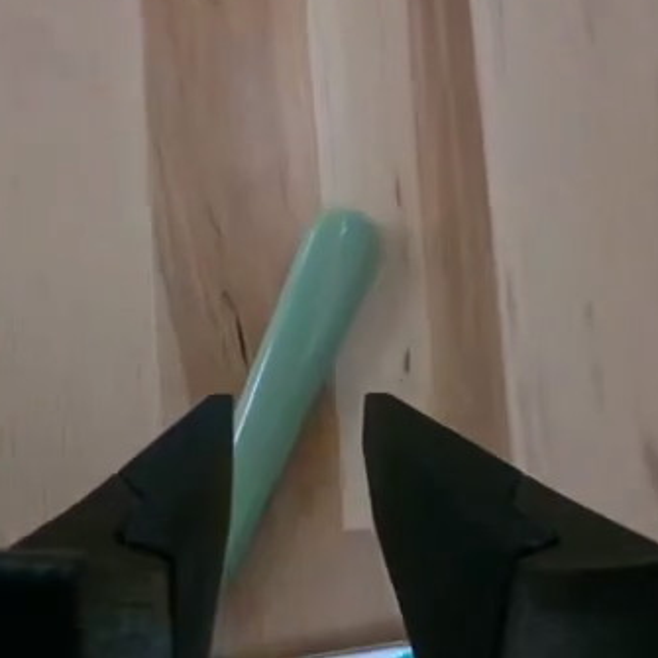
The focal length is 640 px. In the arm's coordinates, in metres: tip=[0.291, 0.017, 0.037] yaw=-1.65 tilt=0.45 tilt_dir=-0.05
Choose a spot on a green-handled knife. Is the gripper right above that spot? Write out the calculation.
Green-handled knife: at (285, 372)
Where the gripper would land: (295, 411)
Gap right in the image ~ -0.003 m
Gap up in the image ~ 0.010 m
Image right, in the arm's axes = (cos(yaw), sin(yaw)) = (cos(-1.65), sin(-1.65)) = (-0.079, -0.997)
Image up, in the arm's axes = (-sin(yaw), cos(yaw)) = (0.997, -0.079)
Move = gap right * image right + gap up * image up = -0.003 * (-0.079, -0.997) + 0.010 * (0.997, -0.079) = (0.010, 0.002) m
Goal = tip + move = (0.291, 0.017) + (0.010, 0.002) = (0.301, 0.019) m
Distance to move = sqrt(0.010**2 + 0.002**2) = 0.010 m
Lined up (within 0.02 m)? 0.010 < 0.02, so yes
